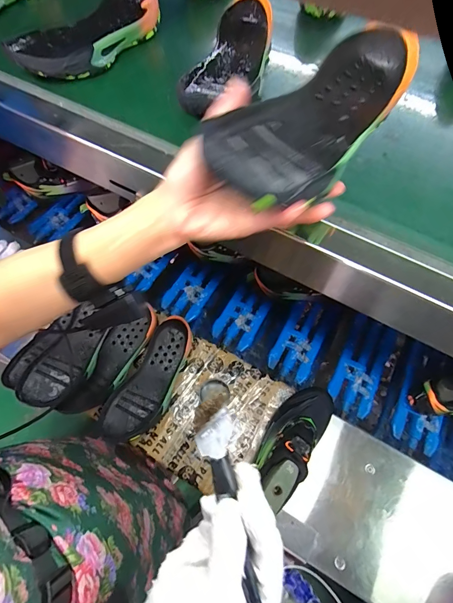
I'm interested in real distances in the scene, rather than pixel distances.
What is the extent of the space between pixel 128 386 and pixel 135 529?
235 mm

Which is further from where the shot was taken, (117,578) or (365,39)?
(117,578)

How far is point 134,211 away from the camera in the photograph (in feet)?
1.005

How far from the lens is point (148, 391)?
24.42 inches

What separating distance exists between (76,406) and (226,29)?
66.9 cm

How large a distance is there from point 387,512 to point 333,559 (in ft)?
0.398

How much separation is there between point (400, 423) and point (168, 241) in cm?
62.1

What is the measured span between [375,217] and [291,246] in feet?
1.259

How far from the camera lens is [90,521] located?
1.190ft

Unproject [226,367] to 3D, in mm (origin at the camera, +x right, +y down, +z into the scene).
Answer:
(1, 133, 656)

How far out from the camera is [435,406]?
1.993 ft

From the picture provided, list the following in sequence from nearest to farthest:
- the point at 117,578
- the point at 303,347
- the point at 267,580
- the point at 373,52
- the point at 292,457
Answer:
the point at 267,580, the point at 373,52, the point at 117,578, the point at 292,457, the point at 303,347

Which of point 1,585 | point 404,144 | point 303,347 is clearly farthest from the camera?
point 303,347

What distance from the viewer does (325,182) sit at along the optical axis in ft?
0.827

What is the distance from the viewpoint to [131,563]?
0.399 metres

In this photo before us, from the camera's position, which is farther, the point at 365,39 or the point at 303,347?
the point at 303,347

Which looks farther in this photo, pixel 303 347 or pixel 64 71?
pixel 303 347

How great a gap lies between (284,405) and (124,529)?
1.066 feet

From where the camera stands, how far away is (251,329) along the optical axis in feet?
2.396

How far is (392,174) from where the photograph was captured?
15.46 inches

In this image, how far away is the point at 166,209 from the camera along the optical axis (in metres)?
0.292

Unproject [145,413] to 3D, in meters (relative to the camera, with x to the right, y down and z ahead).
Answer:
(-0.150, 0.209, 0.602)

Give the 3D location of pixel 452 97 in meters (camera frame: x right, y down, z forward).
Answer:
(0.341, -0.309, 0.483)
